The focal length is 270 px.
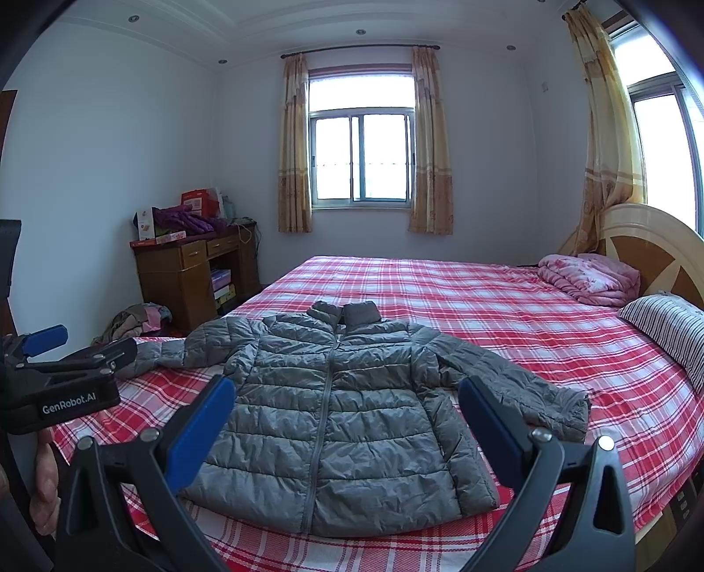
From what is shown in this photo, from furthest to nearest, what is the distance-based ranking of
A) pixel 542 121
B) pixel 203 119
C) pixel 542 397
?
pixel 203 119
pixel 542 121
pixel 542 397

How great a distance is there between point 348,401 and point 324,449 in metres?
0.11

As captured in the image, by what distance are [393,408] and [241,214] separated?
100.15 inches

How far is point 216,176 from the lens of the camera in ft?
7.88

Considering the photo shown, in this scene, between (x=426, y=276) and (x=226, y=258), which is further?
(x=226, y=258)

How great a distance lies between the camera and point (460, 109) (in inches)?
70.52

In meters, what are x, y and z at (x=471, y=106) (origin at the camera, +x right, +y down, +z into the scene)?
(1.149, -1.726, 1.754)

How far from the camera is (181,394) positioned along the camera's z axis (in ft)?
1.50

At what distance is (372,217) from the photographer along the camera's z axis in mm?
2283

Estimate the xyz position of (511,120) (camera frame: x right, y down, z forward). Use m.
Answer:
(1.531, -1.634, 1.703)

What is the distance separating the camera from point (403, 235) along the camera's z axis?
2.27 m

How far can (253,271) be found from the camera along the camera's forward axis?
2.51 meters

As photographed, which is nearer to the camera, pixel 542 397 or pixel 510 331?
pixel 542 397

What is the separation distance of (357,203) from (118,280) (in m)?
2.09

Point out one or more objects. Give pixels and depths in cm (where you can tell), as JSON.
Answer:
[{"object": "grey quilted puffer jacket", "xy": [334, 408], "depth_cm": 43.4}, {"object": "wooden headboard", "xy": [651, 247]}, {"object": "folded pink quilt", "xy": [590, 277]}, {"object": "striped pillow", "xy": [668, 324]}, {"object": "red plaid bed", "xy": [441, 290], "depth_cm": 102.8}]

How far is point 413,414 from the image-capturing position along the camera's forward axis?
1.357 ft

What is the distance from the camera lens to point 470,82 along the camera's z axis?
65.68 inches

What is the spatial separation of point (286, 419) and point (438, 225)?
6.810ft
